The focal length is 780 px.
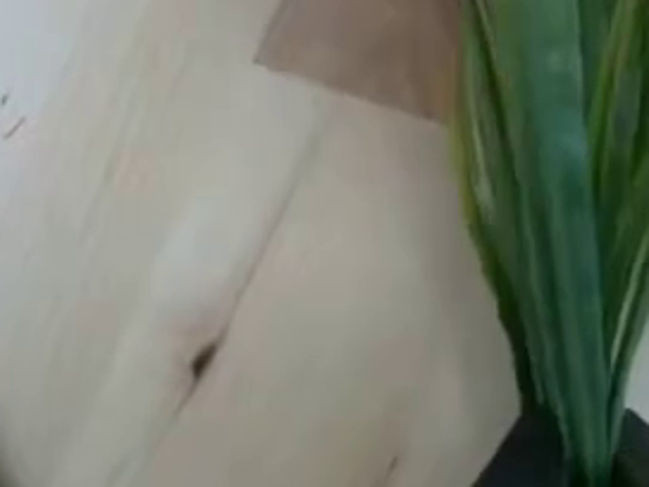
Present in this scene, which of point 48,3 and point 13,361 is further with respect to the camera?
point 48,3

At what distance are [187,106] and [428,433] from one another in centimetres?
6.6

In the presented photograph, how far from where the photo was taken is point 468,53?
128mm

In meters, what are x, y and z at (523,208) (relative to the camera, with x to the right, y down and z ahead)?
(0.029, -0.005, 0.110)

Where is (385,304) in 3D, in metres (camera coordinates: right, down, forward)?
(0.010, 0.009, 0.119)

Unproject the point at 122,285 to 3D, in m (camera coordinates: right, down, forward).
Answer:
(-0.029, 0.007, 0.127)

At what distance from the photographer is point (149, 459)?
0.12 meters

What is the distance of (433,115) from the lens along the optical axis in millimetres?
128

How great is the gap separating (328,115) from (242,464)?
57 mm

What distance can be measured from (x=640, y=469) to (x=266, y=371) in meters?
0.06

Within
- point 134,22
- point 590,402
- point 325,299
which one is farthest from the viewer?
point 134,22

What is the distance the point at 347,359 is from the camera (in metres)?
0.12

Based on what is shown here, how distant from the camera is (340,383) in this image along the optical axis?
0.381 ft

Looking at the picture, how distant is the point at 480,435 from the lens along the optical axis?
0.11m

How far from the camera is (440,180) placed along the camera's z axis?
0.12 m

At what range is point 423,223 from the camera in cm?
12.2

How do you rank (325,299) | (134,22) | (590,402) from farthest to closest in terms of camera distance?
(134,22)
(325,299)
(590,402)

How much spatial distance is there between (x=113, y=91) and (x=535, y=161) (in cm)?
7.1

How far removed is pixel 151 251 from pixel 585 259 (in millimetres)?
67

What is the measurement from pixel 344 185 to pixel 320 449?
0.04 m

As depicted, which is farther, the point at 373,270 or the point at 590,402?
the point at 373,270

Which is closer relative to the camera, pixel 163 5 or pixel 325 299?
pixel 325 299

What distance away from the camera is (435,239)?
121 millimetres
